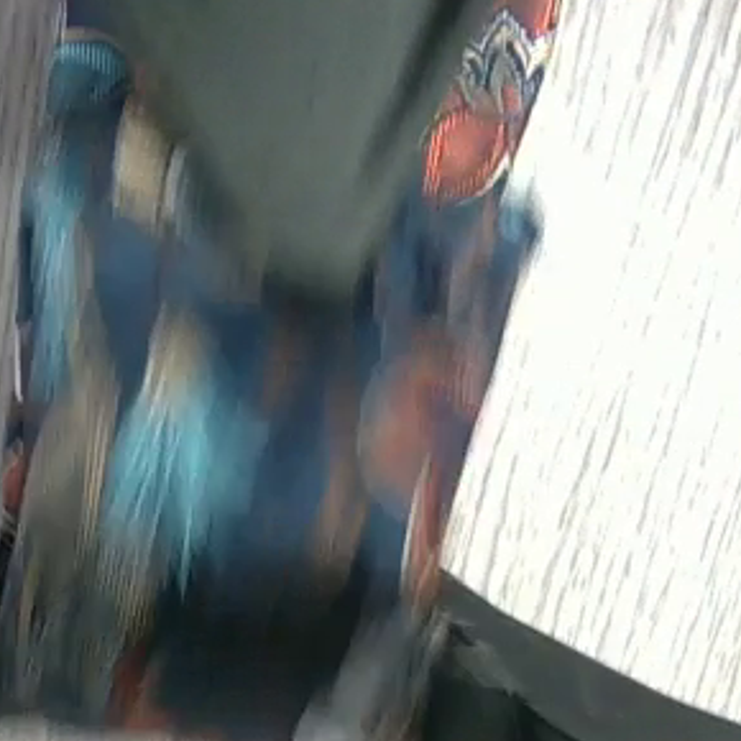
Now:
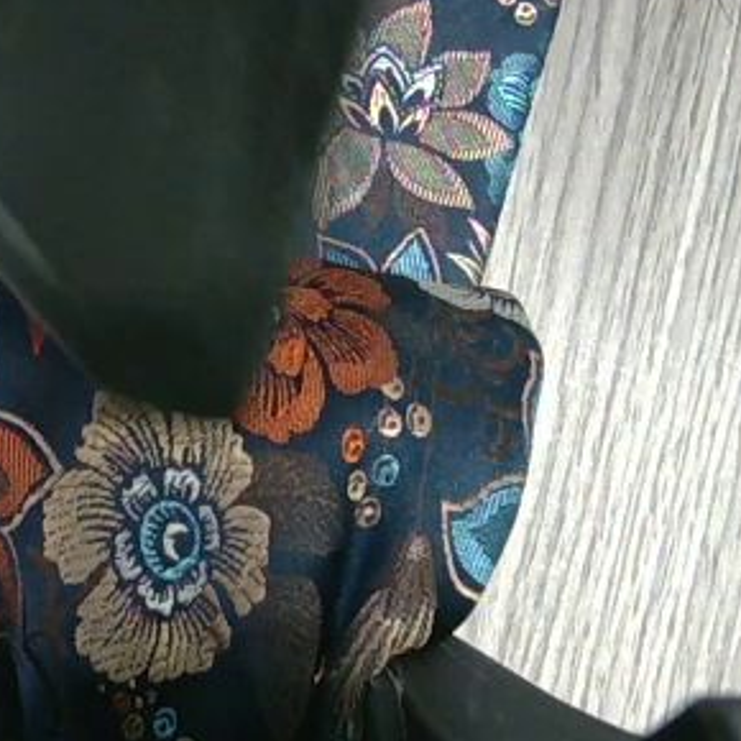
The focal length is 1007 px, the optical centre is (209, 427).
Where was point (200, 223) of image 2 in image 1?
moved
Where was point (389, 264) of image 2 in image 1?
moved
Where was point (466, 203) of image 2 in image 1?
moved
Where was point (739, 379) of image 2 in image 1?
out of view
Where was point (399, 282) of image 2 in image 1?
moved
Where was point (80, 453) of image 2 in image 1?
moved
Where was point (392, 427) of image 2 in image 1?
moved
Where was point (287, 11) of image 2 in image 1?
moved
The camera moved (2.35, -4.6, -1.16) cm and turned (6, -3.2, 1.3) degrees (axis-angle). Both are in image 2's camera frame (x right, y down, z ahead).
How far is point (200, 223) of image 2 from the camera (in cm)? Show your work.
In image 1: it moved, so can't triangulate
Depth ≈ 7.0 cm
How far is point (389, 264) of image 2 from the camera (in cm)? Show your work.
In image 1: it moved, so can't triangulate
Depth ≈ 10.6 cm
